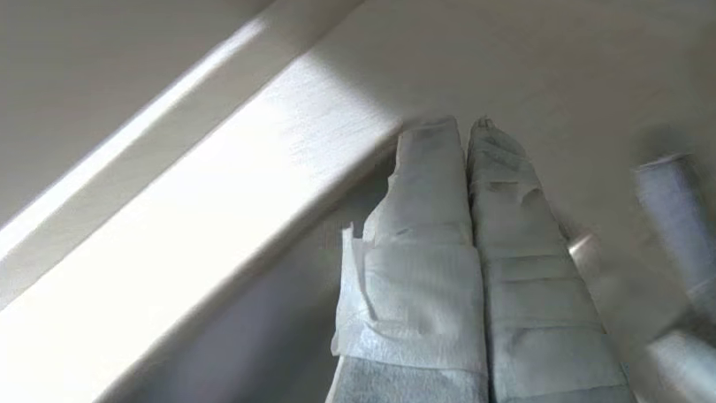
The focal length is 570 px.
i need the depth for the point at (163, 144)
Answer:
Looks like 49.0 cm.
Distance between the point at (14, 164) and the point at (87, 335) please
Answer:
Roughly 14.7 cm.
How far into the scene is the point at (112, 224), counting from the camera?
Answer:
49.2 cm.
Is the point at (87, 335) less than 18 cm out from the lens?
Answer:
No.
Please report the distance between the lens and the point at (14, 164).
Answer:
Its depth is about 46.2 cm.
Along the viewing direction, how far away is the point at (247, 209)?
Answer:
The point at (247, 209) sits about 42.9 cm away.
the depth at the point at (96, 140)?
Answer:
48.2 cm.
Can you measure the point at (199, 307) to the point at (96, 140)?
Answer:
approx 17.7 cm
